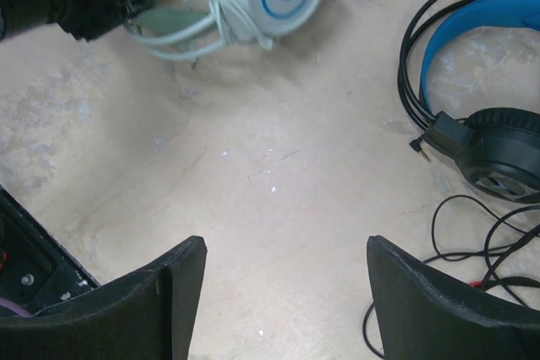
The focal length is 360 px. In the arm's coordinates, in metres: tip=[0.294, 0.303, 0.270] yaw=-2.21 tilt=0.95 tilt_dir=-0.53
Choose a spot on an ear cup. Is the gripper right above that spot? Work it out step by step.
Ear cup: at (522, 162)
Where the gripper would land: (323, 230)
Gap right in the picture: about 0.167 m
Gap up in the picture: about 0.057 m
Picture right, in the arm's axes = (cos(yaw), sin(yaw)) = (cos(-2.21), sin(-2.21)) = (-0.597, -0.803)
Picture up, in the arm's axes = (-sin(yaw), cos(yaw)) = (0.803, -0.597)
Move = gap right * picture right + gap up * picture up = 0.167 * (-0.597, -0.803) + 0.057 * (0.803, -0.597) = (-0.054, -0.168) m
Target = tip + move = (0.294, 0.303) + (-0.054, -0.168) = (0.240, 0.135) m
Length of the move = sqrt((-0.054)^2 + (-0.168)^2) = 0.176 m
Lined up (within 0.02 m)? 0.176 >= 0.02, so no
